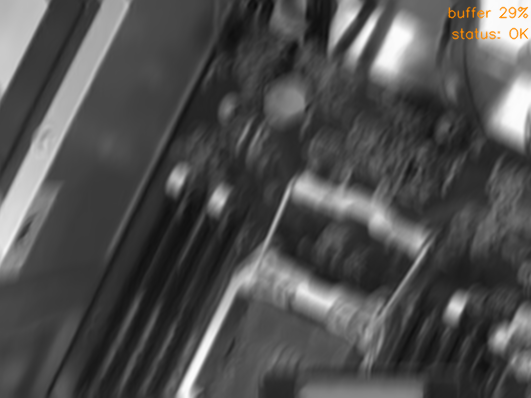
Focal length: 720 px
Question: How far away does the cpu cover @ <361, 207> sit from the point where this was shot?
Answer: Approximately 27.7 centimeters

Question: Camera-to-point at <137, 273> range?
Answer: Approximately 33.0 centimeters

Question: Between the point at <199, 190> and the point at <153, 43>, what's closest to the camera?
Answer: The point at <153, 43>

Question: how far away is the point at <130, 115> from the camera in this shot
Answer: Approximately 26.5 centimeters

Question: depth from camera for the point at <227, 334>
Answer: Approximately 32.8 centimeters

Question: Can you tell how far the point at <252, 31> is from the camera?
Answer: Approximately 33.5 centimeters

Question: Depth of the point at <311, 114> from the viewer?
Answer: Approximately 33.1 centimeters

